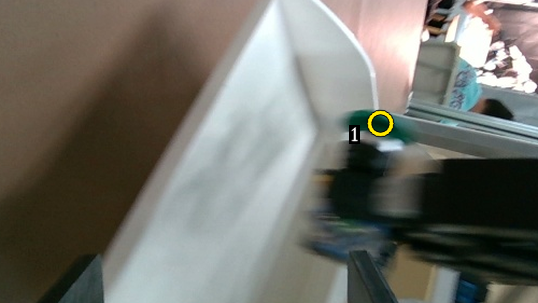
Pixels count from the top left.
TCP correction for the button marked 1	right 4 inches, up 1 inch
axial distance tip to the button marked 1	6 inches
